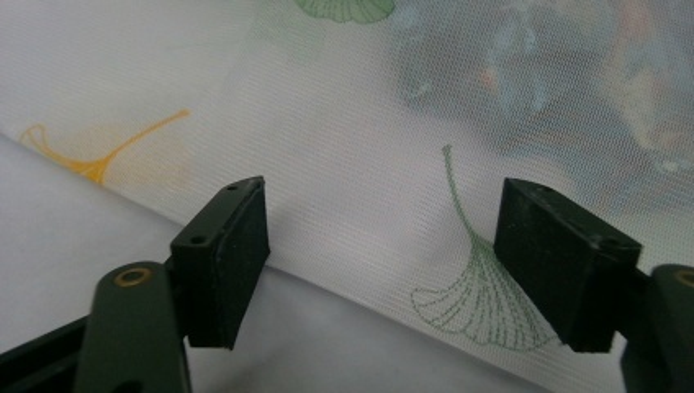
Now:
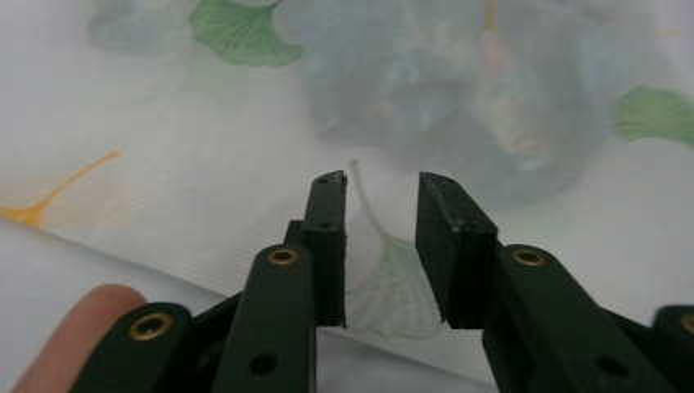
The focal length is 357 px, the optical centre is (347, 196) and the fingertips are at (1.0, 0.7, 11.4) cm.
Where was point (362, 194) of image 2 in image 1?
[453, 184]
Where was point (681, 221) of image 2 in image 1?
out of view
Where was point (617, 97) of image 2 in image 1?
out of view
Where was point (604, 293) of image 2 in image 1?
out of view
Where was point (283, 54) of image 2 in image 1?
[374, 9]
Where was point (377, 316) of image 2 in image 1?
[471, 321]
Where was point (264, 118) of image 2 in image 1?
[343, 78]
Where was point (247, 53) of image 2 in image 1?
[331, 5]
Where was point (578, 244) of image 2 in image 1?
out of view
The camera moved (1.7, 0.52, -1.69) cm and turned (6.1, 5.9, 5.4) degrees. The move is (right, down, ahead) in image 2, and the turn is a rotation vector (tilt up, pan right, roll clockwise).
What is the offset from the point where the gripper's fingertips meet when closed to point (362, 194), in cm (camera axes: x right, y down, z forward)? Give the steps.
In image 1: (453, 184)
Lens distortion: small
With the camera's turn undone = (453, 184) rotated by (-6.1, -5.9, -5.4) degrees = (414, 214)
Disparity in x = 414 − 362 = 52 px
Pixels from centre = 414 − 347 = 67 px
Depth = (focal length × move right − pixels from centre × move ahead) ÷ disparity = (357 × 1.7 − 67 × (-1.69)) ÷ 52 = (606.9 − (-113.23)) ÷ 52 = 720.13 ÷ 52 = 13.8 cm
Right of the camera = (x − centre x) × depth ÷ focal length = (362 − 347) × 13.8 ÷ 357 = 0.6 cm
Down from the camera = (y − centre y) × depth ÷ focal length = (194 − 196) × 13.8 ÷ 357 = -0.1 cm
From the fingertips = (right, down, depth) − fingertips = (0.6, -0.1, 13.8) − (1.0, 0.7, 11.4) = (-0.4, -0.8, 2.4) cm
If I closed now, would that point be between the fingertips? no
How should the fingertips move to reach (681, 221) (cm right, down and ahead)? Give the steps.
In image 1: out of view, so can't triangulate
Estimated depth ≈ 14.2 cm
Right of the camera ≈ 13.5 cm
Down from the camera ≈ 1.0 cm
From the fingertips = (right, down, depth) − fingertips = (13.5, 1.0, 14.2) − (1.0, 0.7, 11.4) = (12.5, 0.3, 2.8) cm
If I closed now, would that point be between the fingertips? no
